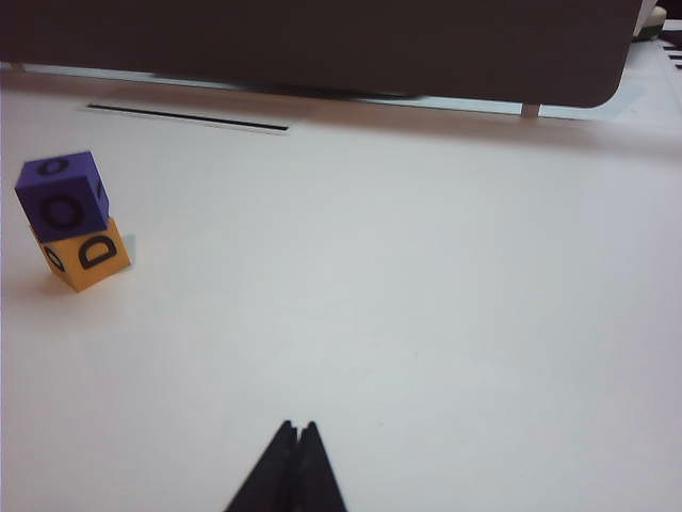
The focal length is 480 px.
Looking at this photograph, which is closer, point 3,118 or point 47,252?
point 47,252

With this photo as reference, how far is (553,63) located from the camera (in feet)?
2.065

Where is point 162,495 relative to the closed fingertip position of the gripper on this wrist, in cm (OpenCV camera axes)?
(-9.2, 9.4, 17.0)

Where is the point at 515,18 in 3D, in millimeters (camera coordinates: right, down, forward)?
(212, -297, 615)

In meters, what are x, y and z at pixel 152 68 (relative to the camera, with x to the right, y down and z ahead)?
(-0.344, -0.329, 0.863)

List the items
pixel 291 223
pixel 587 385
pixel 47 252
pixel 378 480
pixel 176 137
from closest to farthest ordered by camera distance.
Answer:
pixel 378 480 < pixel 587 385 < pixel 47 252 < pixel 291 223 < pixel 176 137

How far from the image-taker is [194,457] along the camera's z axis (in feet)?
0.930

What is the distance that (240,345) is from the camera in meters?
0.355

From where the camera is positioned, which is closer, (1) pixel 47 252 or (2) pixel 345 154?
(1) pixel 47 252

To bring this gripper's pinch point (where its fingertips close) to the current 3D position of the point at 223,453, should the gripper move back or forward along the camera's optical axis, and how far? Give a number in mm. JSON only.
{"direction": "forward", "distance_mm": 189}

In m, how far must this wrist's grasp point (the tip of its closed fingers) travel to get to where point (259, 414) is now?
0.224

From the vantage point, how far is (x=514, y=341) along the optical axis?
348mm

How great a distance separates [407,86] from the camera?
716 mm

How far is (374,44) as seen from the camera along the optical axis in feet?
2.284

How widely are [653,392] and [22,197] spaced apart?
0.457m

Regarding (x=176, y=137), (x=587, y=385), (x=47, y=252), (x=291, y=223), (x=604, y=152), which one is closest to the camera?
(x=587, y=385)

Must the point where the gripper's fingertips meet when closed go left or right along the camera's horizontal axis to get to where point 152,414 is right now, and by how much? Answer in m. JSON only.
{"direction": "left", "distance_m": 0.114}

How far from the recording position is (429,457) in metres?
0.278

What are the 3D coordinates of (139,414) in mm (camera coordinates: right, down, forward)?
(-132, 102, 310)

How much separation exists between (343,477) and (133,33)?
2.746ft

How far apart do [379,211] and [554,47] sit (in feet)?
1.109

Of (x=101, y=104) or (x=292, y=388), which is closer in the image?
(x=292, y=388)

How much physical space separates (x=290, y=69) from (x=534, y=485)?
68.2cm

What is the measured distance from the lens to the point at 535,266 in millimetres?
417

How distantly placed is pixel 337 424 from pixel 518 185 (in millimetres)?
355

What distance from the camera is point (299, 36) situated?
28.76 inches

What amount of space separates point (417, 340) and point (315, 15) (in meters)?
0.546
